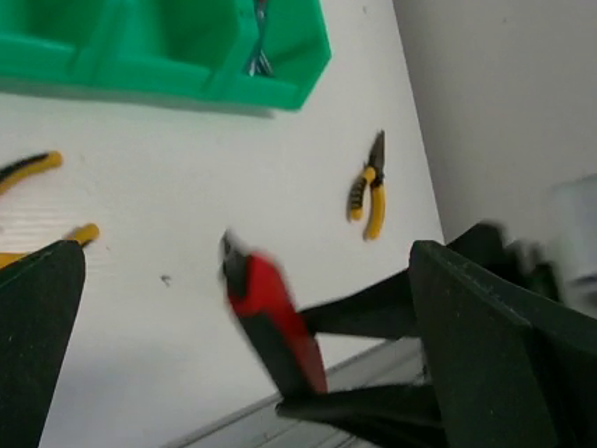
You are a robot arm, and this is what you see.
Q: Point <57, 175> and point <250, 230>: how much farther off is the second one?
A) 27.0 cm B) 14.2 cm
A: B
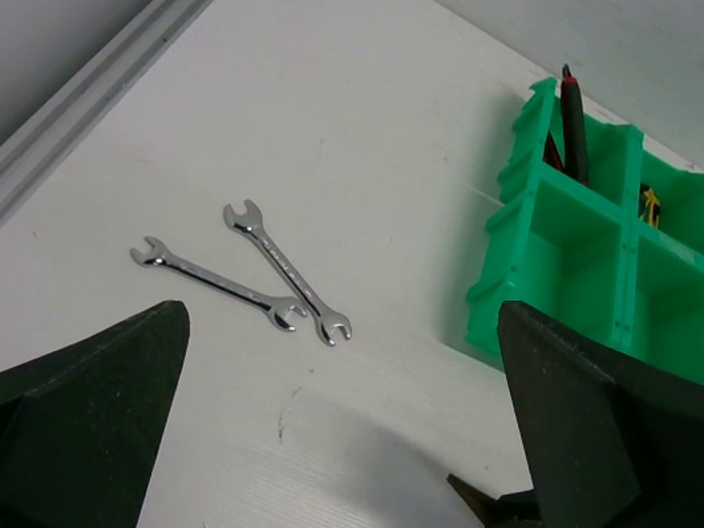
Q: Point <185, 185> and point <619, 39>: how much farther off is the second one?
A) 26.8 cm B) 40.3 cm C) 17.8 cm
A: C
